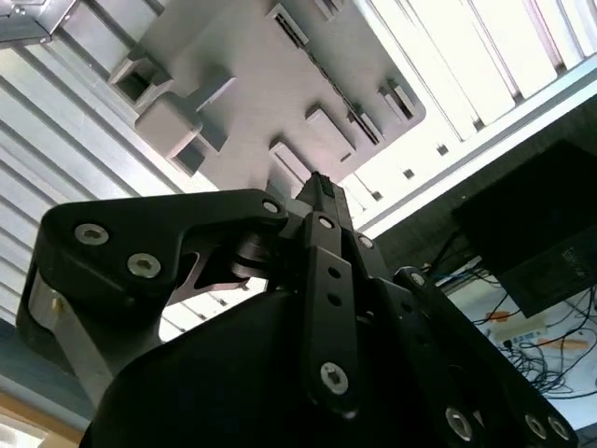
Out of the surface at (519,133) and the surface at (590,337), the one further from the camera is the surface at (590,337).
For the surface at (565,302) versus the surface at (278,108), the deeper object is the surface at (565,302).
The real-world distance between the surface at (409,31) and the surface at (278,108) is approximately 13.0 centimetres.
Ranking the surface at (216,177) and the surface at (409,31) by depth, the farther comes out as the surface at (216,177).
